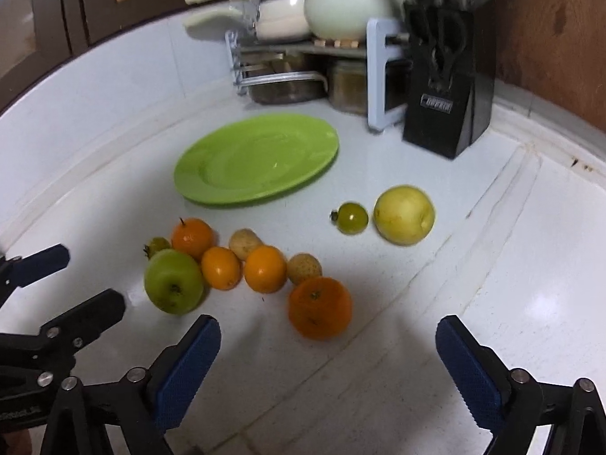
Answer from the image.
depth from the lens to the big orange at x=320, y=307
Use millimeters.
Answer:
164 mm
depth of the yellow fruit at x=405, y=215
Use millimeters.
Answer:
207 mm
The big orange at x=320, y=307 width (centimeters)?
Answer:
4.2 cm
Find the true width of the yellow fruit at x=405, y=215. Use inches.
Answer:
2.0 in
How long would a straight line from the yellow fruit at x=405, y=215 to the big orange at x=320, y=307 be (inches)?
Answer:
3.9 in
